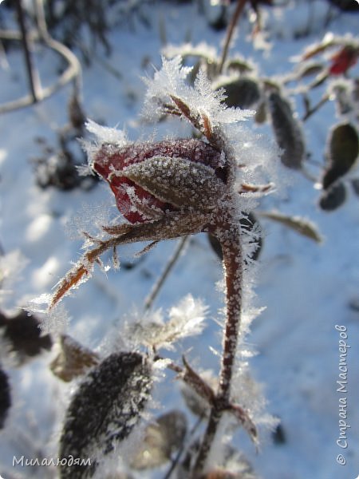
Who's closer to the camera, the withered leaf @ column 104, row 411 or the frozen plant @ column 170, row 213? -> The frozen plant.
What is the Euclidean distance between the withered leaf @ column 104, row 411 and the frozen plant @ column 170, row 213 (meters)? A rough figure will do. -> Around 0.04 meters.
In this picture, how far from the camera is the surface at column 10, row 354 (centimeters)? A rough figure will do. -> Around 15 centimeters.
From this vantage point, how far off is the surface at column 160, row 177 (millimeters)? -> Around 93 millimeters.
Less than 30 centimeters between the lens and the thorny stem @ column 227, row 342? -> Yes.
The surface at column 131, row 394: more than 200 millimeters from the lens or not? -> No.
